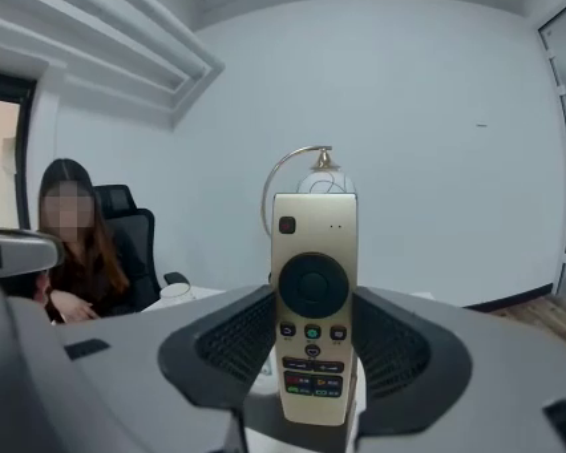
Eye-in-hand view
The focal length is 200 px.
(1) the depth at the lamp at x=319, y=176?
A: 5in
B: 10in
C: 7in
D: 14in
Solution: D
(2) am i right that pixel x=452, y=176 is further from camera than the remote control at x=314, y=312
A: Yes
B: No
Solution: A
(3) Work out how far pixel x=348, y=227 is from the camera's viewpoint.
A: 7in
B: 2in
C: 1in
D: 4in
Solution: D
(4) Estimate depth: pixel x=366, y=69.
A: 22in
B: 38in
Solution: B
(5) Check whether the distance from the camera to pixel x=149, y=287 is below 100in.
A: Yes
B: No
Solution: A
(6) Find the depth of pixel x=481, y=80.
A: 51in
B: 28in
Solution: B
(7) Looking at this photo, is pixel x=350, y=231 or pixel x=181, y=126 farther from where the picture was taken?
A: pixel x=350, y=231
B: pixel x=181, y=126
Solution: B
